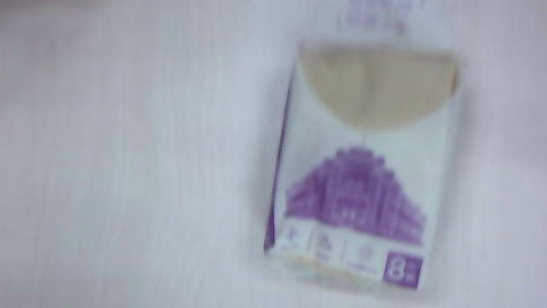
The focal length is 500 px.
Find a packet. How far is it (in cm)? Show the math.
Pixel: (369, 118)
Edges: (288, 97), (453, 127)
Apparent size = √((453 − 288)² + (127 − 97)²) = 168 px
Real size ≈ 5.3 cm
Distance from the camera = focal length × real size / apparent size = 500 × 5.3 / 168 = 15.8 cm
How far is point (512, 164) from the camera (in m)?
0.166
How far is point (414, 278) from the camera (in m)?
0.148
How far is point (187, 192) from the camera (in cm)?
19.9
